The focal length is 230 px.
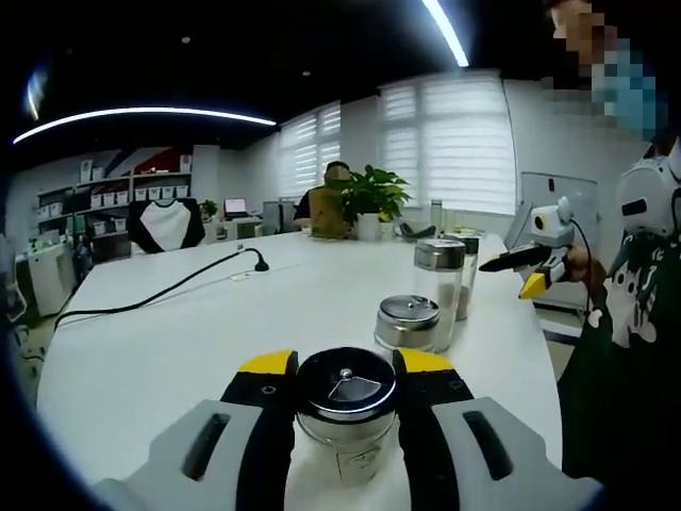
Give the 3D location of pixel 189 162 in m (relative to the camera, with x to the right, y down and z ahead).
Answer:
(-3.366, -1.924, 3.599)

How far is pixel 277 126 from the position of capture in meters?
3.878

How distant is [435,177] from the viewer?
7.507 feet

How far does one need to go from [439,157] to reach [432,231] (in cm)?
172.8

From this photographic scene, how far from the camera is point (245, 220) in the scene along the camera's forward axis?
9.326ft

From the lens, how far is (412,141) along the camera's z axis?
7.770ft

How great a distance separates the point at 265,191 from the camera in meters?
4.325

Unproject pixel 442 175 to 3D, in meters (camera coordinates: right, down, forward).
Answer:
(1.049, -0.868, 2.242)

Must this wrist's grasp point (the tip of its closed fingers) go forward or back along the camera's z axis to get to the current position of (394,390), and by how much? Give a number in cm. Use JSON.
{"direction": "back", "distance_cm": 5.1}

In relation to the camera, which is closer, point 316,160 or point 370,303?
point 370,303

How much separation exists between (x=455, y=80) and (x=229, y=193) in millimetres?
4863

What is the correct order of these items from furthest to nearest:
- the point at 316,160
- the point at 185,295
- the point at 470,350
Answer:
the point at 316,160
the point at 185,295
the point at 470,350

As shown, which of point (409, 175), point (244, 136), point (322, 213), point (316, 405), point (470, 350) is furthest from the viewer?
point (244, 136)

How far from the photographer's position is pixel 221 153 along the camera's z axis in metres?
4.231

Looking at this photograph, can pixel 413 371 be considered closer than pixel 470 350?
Yes

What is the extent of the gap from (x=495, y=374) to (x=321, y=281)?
36.6 cm

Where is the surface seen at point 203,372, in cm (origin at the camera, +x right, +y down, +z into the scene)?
(-14.6, 12.0, 16.7)

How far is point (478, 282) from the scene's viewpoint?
1.475 ft

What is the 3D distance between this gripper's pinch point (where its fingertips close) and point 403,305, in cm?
5.1

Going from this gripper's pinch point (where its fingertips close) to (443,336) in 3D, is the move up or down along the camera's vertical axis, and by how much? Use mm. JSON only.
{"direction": "down", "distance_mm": 40}

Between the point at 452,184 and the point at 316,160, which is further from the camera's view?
the point at 316,160

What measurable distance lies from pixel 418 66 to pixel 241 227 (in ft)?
11.905

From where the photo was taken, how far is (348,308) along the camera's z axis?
341 mm

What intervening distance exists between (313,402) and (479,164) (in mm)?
2553

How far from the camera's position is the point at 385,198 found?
101.5 centimetres

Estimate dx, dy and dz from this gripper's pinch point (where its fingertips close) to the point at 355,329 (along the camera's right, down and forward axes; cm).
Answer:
(1.3, 4.9, 15.5)

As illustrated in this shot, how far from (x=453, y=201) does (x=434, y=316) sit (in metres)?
2.431
